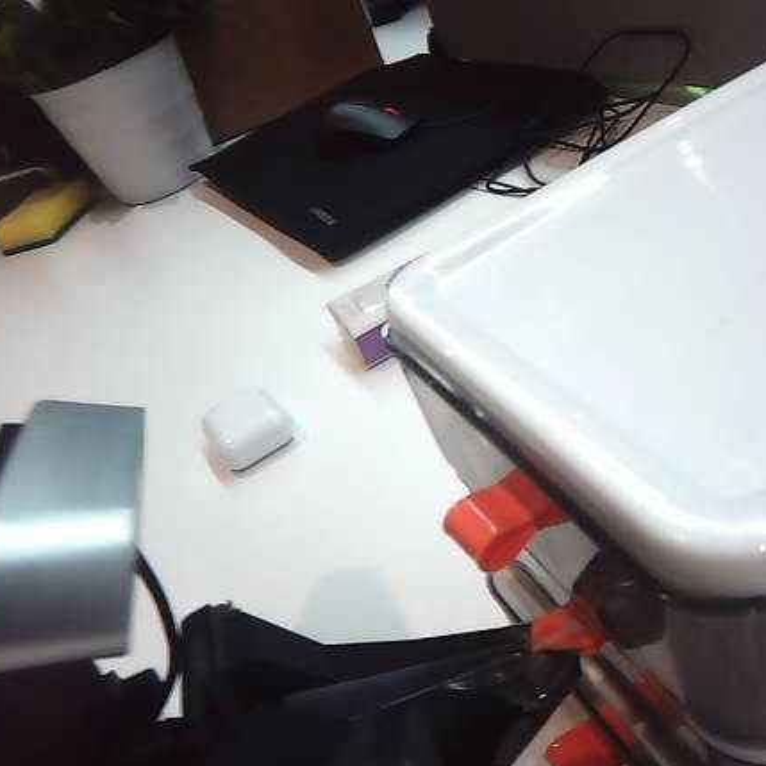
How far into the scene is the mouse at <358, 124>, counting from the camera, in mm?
721
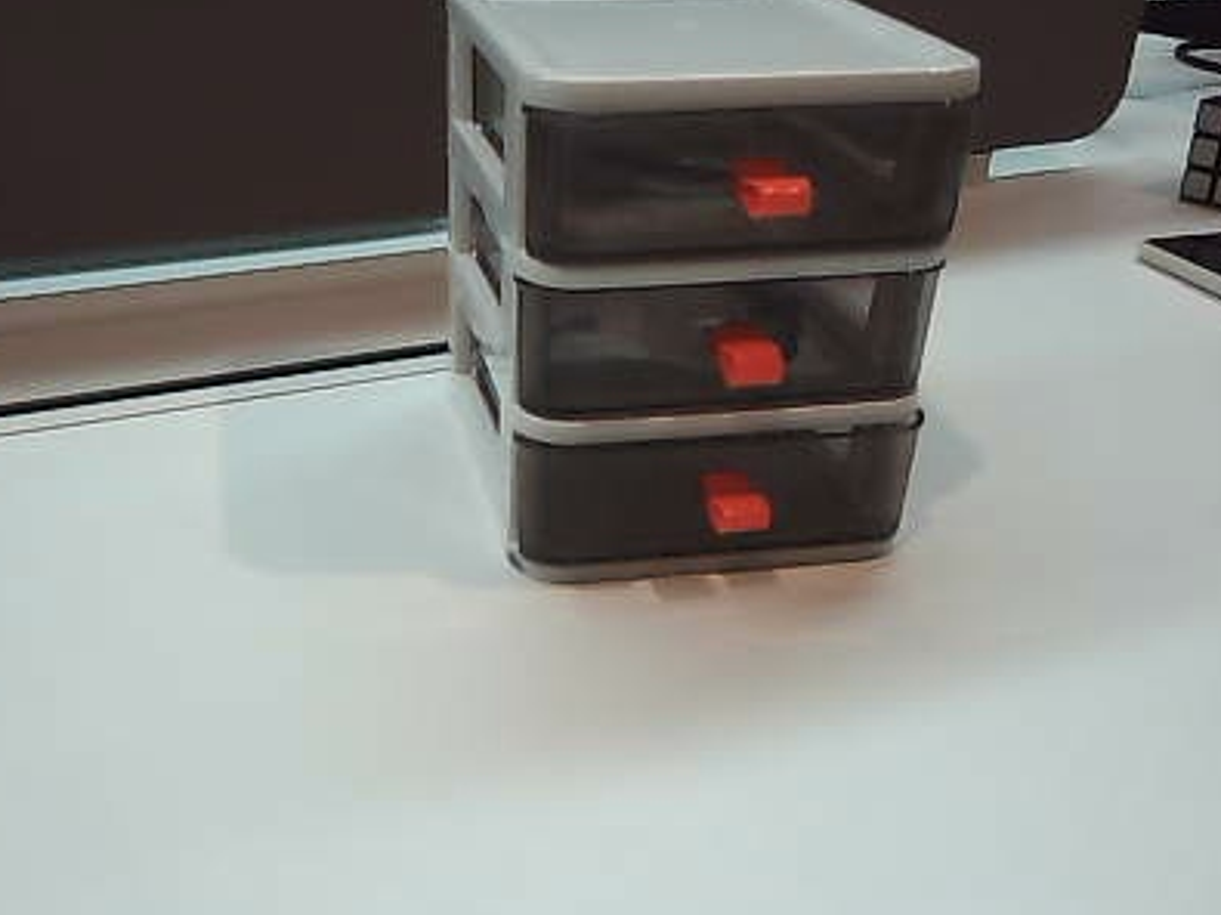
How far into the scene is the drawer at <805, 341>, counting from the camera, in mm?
432
